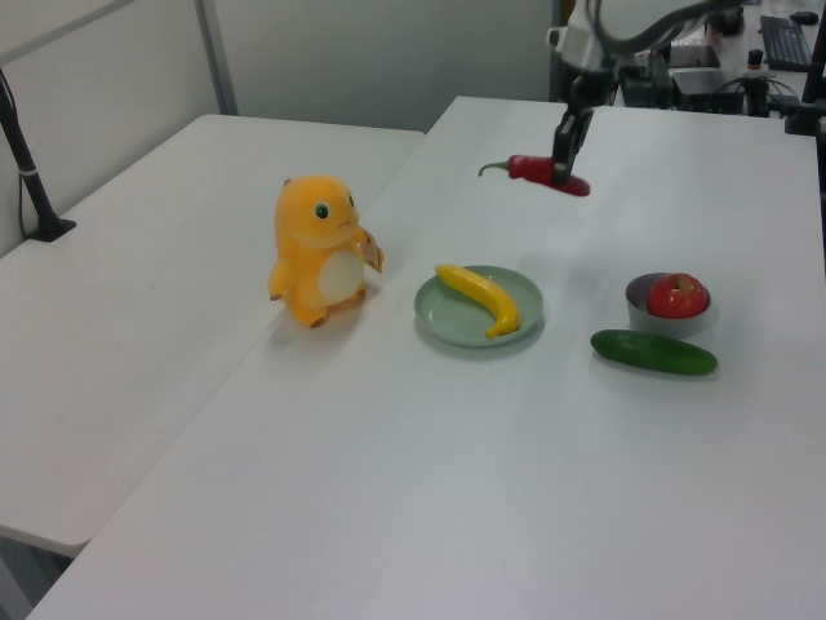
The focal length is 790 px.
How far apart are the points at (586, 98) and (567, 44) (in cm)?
8.0
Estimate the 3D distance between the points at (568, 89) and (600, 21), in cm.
16.6
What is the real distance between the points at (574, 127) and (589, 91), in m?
0.055
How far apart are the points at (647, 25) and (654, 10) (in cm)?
1.8
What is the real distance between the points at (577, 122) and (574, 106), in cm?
2.2
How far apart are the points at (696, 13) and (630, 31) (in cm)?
7.7
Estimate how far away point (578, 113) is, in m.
1.141
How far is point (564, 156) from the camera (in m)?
1.171
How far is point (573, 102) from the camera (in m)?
1.136
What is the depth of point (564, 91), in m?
1.140
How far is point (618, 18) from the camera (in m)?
0.951
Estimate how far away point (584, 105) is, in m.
1.133
